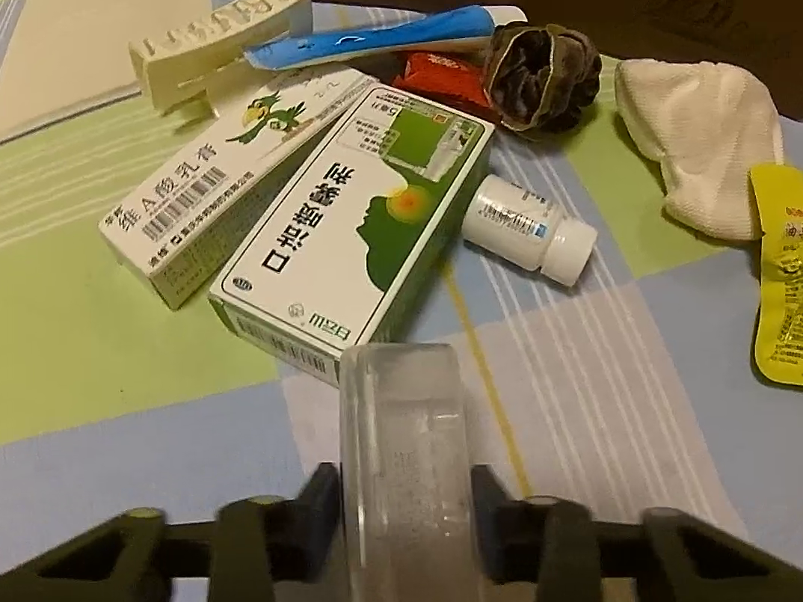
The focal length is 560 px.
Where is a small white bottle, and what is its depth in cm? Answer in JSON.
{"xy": [514, 222], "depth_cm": 19.4}
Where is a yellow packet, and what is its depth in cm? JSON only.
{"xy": [800, 347], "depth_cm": 19.3}
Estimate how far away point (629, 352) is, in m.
0.208
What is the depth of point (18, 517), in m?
0.167
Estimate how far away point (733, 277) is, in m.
0.221
